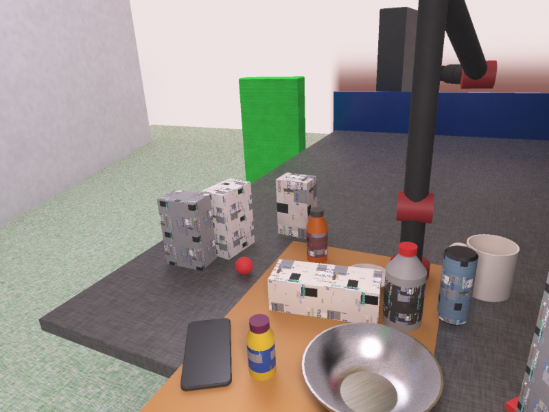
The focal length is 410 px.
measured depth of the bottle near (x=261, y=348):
597 millimeters.
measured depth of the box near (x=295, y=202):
1034 millimeters.
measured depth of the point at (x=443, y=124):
2063 millimeters.
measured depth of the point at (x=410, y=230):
816 millimeters.
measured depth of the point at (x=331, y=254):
975 millimeters.
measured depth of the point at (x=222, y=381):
611 millimeters.
